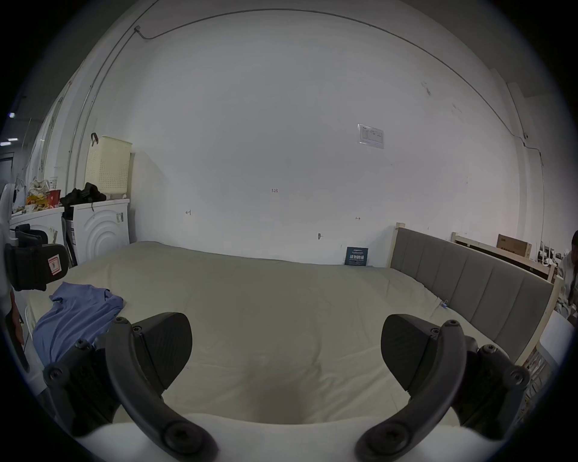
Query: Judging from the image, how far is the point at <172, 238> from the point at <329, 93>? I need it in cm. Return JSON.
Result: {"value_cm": 166.6}
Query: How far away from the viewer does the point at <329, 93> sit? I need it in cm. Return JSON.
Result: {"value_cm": 99.7}
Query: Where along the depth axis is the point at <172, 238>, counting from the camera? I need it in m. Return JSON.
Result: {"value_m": 1.168}
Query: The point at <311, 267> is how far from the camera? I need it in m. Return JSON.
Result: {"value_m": 1.070}
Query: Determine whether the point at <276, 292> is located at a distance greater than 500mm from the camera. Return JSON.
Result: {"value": true}
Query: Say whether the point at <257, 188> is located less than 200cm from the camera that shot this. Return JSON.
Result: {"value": true}
